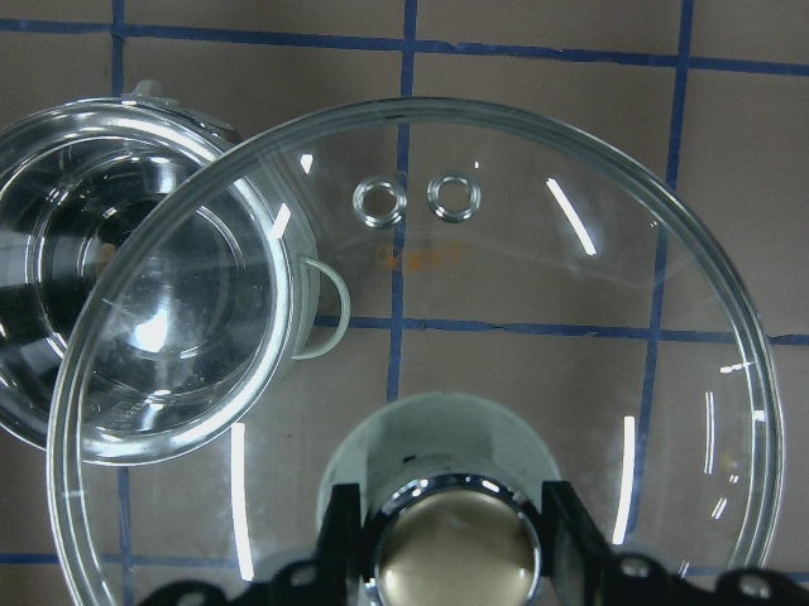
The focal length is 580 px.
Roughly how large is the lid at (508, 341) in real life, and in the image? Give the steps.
Physical size ≈ 23.6 cm
Opposite edges: (60, 376), (757, 322)
Size in pixels = √((757 - 60)² + (376 - 322)²) = 699 px
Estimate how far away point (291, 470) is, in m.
0.541
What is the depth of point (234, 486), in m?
0.542
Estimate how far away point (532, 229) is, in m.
0.517
